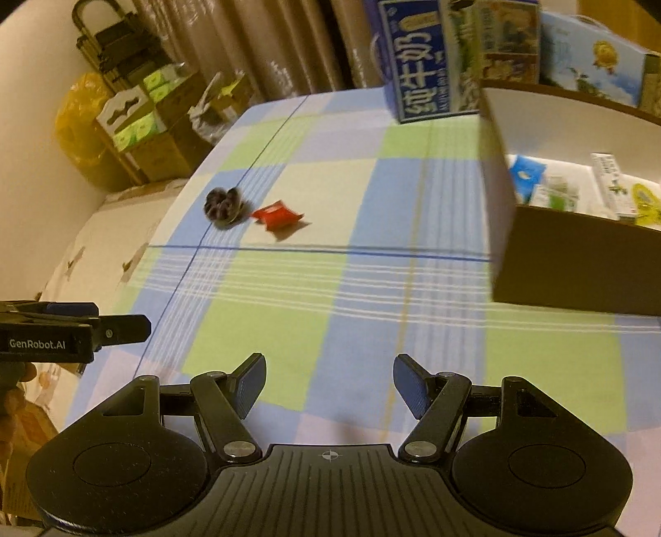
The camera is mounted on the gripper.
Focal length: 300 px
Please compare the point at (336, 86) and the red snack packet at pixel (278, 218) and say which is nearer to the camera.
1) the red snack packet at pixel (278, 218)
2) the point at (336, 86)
1)
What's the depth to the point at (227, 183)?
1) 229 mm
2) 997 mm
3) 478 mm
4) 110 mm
3)
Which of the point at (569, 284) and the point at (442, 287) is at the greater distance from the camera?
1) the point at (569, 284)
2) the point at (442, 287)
2)
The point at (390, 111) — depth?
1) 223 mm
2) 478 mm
2)
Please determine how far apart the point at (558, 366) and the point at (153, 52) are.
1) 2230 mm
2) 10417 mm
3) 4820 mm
1)
